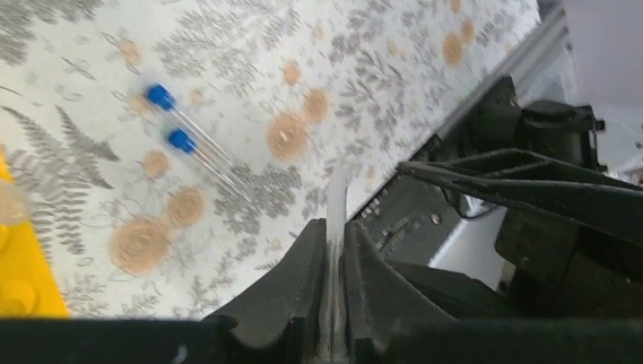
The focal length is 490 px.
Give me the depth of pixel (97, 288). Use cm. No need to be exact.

Roughly 33 centimetres

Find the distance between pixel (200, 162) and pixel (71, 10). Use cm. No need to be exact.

Roughly 13 centimetres

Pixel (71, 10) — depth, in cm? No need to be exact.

Roughly 30 centimetres

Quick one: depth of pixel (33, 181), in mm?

Roughly 298 millimetres

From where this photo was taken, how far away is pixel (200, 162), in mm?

Roughly 367 millimetres

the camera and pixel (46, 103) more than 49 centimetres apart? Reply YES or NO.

NO

